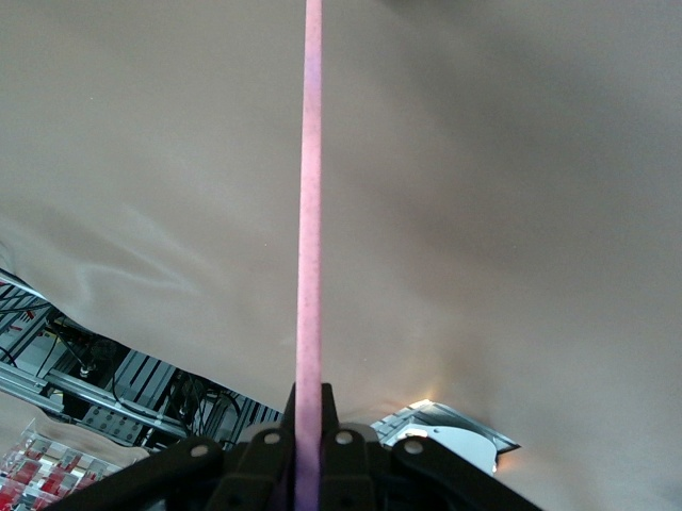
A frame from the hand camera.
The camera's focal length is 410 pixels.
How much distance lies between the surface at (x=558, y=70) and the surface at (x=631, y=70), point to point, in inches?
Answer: My estimate is 1.8 inches.
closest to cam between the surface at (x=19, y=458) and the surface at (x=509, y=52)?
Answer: The surface at (x=509, y=52).
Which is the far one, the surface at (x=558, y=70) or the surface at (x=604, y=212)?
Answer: The surface at (x=604, y=212) is farther.
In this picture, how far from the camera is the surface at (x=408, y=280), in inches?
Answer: The depth is 18.3 inches.
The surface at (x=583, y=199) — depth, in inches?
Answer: Around 13.9 inches.
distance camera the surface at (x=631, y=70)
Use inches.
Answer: Depth: 11.0 inches.
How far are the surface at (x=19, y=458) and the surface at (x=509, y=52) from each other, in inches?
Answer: My estimate is 63.6 inches.
